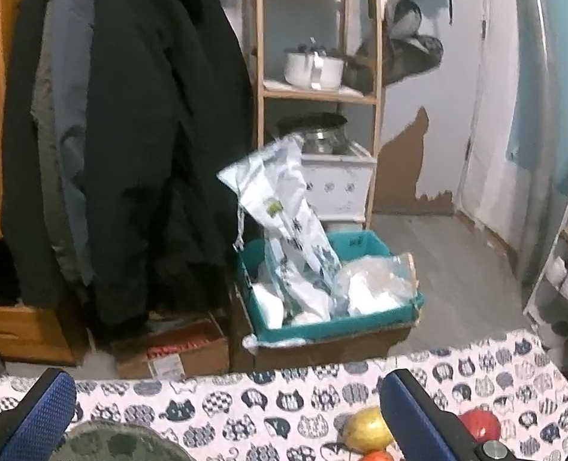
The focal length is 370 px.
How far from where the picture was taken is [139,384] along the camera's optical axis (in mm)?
444

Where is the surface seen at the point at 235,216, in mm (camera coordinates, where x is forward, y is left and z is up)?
(691, 92, 27)

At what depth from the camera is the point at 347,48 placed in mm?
1005

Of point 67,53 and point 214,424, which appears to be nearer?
point 214,424

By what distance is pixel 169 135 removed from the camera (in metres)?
0.579

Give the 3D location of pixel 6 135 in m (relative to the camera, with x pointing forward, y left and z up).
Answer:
(0.502, 0.481, 0.186)

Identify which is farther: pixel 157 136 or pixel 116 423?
pixel 157 136

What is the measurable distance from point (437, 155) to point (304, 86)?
1251 mm

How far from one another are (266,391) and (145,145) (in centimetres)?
41.7

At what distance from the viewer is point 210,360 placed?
2.652ft

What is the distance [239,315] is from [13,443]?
69.9 centimetres

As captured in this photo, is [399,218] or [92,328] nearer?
[92,328]

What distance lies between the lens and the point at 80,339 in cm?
85.7

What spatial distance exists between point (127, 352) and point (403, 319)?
2.099 ft

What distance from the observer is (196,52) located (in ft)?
1.935

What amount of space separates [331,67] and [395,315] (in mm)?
570

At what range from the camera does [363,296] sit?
70.9 cm

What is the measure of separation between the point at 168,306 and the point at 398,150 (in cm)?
137.4

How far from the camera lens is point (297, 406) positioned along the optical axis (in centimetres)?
45.2

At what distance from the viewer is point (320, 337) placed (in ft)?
2.116

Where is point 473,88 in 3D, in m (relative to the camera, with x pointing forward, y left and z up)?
(1.668, -1.027, 0.761)

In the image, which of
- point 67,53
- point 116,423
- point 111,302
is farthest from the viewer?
point 111,302

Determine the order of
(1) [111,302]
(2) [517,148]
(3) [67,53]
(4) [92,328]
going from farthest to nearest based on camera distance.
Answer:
(2) [517,148]
(4) [92,328]
(1) [111,302]
(3) [67,53]
